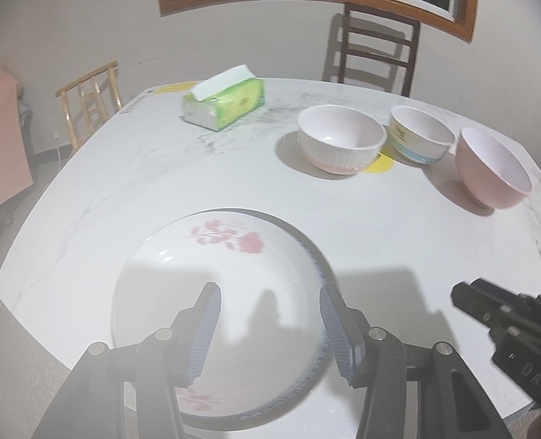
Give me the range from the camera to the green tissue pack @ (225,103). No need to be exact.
Approximately 361 millimetres.

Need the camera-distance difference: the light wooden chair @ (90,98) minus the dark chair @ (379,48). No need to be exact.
127 millimetres behind.

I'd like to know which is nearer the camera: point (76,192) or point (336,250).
The nearer one is point (336,250).

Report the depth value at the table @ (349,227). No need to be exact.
Roughly 254 millimetres.

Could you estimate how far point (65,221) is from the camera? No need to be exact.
It's 278 millimetres away.

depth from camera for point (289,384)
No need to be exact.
It's 131 millimetres away.

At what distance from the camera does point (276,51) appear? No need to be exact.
Estimated at 925 millimetres.

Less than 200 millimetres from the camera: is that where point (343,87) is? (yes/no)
No.

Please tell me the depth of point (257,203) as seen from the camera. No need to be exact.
Point (257,203) sits about 279 millimetres away.

